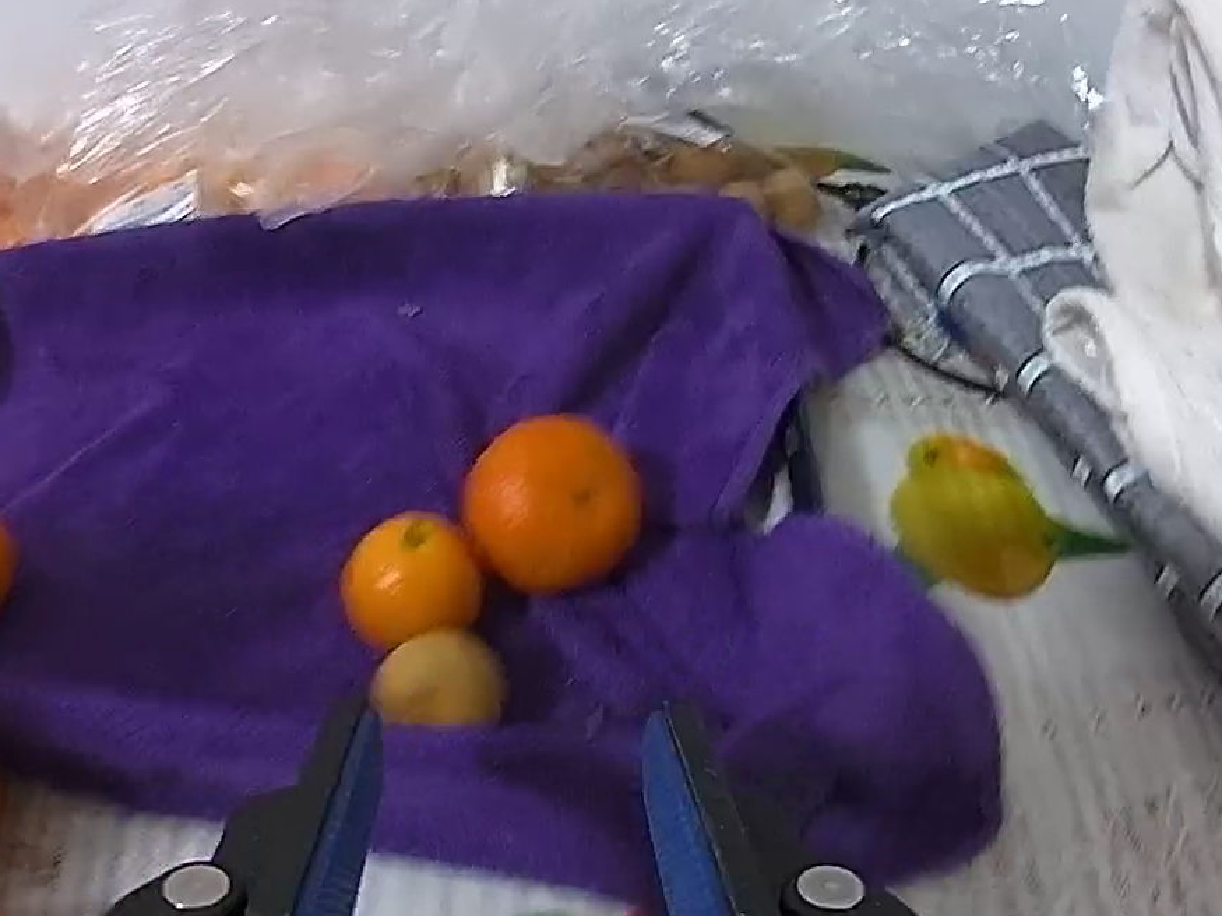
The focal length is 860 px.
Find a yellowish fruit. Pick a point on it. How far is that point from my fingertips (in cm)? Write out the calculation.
Where the fingertips would meet: pixel (521, 740), depth ≈ 12.9 cm
Yellowish fruit: pixel (436, 680), depth ≈ 17.2 cm
Ahead = object depth − fingertip depth = 17.2 − 12.9 = 4.3 cm
Right of the fingertips ≈ -1.7 cm
Down from the fingertips ≈ -0.1 cm
Total distance = √(ahead² + right² + down²) = √(4.3² + (-1.7)² + (-0.1)²) = 4.6 cm
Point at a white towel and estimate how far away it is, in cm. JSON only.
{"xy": [1219, 353], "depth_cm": 17.6}
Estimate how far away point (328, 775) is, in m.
0.10
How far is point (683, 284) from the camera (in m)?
0.27
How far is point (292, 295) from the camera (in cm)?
30.6
